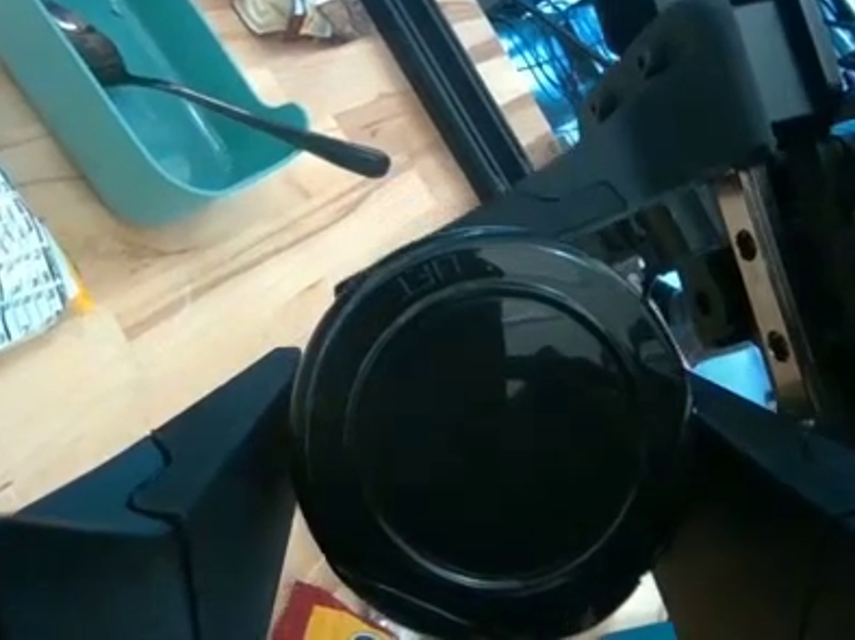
* **depth of the spoon located at (348, 155):** 13.6 in
* **the black lid located at (493, 391) distance from lens:** 3.1 in
* **the spoon located at (348, 155) left-right relation to gripper:** left
